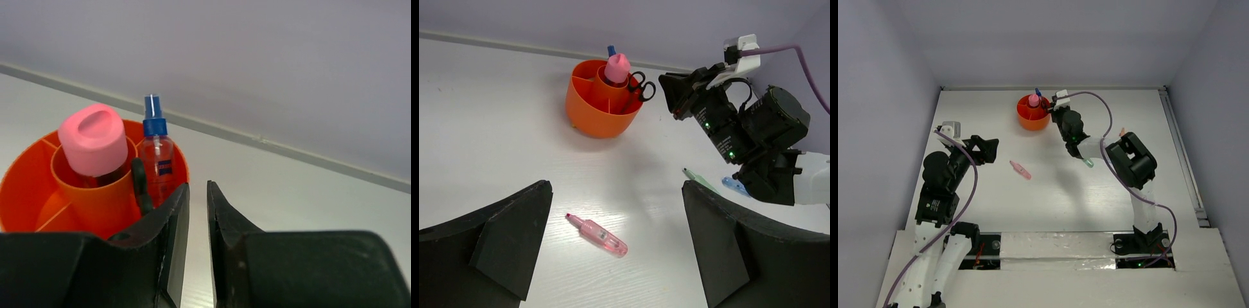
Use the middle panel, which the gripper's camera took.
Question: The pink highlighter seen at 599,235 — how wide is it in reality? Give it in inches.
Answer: Something like 1.2 inches.

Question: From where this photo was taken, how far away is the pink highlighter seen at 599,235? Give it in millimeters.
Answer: Depth: 413 millimeters.

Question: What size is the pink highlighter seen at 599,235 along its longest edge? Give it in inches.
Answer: Somewhere around 4.7 inches.

